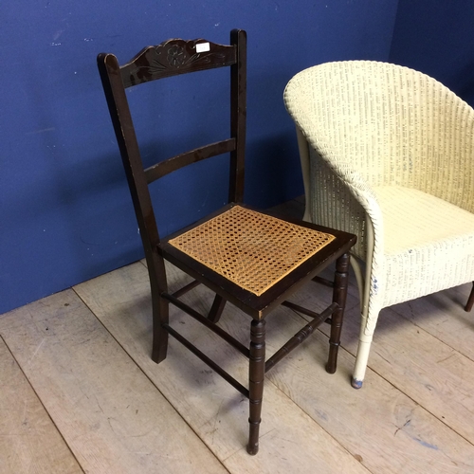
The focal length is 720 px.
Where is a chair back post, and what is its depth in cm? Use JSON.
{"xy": [132, 165], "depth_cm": 171.0}
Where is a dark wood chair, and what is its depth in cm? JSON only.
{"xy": [226, 234], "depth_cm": 188.3}
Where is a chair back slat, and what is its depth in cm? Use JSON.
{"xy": [189, 158], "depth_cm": 187.1}
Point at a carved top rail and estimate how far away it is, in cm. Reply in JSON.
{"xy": [176, 60], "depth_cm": 173.3}
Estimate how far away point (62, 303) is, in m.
2.32
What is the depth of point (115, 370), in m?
2.07
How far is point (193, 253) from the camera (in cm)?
180.6
